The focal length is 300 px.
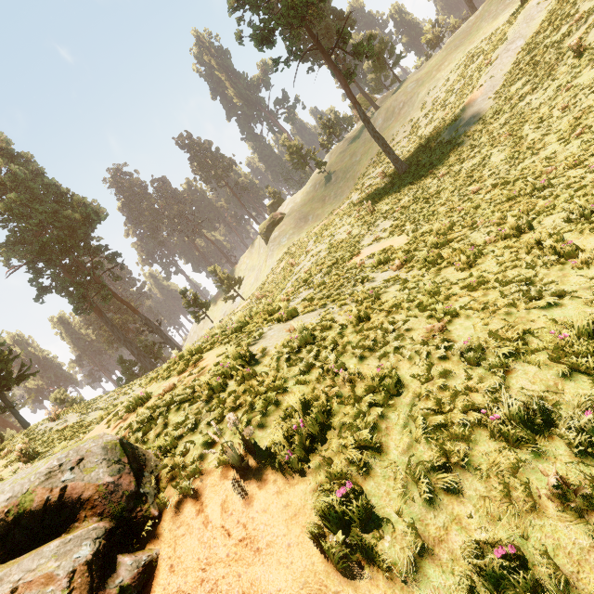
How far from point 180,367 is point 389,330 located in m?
5.36

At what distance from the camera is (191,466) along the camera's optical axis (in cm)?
424

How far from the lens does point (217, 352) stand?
7719mm

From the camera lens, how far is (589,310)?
4.57 meters

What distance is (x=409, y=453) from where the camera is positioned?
3648 mm

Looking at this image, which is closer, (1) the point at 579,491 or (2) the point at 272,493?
(1) the point at 579,491

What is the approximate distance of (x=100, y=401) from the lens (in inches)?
746

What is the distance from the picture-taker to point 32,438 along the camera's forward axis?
14.3 m

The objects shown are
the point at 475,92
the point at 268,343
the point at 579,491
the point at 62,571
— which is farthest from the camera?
the point at 475,92

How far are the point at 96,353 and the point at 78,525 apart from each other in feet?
285

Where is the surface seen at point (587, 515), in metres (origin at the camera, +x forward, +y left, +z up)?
(2.70, -2.64, -1.99)

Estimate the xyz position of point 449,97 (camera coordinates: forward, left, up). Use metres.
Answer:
(24.95, -12.83, 16.73)

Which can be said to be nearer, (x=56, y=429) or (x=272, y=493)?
(x=272, y=493)

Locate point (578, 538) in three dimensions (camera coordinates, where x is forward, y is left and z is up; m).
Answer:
(2.62, -2.48, -2.13)

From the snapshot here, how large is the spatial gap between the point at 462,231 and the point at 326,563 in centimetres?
995

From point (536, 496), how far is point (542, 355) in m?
2.00

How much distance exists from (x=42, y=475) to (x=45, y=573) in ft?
3.40

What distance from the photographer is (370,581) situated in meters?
2.83

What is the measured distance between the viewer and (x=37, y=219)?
113 ft

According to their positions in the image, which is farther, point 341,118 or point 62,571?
point 341,118

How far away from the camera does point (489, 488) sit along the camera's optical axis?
3135mm

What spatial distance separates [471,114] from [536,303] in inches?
790

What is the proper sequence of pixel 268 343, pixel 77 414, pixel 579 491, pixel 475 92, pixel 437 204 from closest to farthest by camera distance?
1. pixel 579 491
2. pixel 268 343
3. pixel 437 204
4. pixel 77 414
5. pixel 475 92
